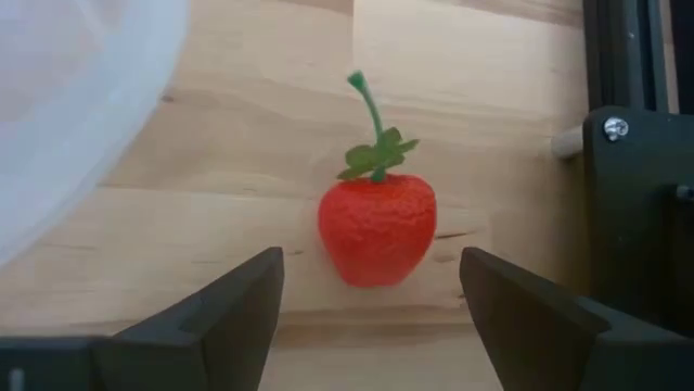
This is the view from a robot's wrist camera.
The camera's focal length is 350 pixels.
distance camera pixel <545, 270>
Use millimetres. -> Roughly 151 millimetres.
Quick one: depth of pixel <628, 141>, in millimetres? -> Close to 136 millimetres.
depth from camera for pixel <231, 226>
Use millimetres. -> Depth: 128 millimetres.
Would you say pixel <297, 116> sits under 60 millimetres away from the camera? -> no
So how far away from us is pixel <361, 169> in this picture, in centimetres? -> Approximately 11.5 centimetres.
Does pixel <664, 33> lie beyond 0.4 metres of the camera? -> no
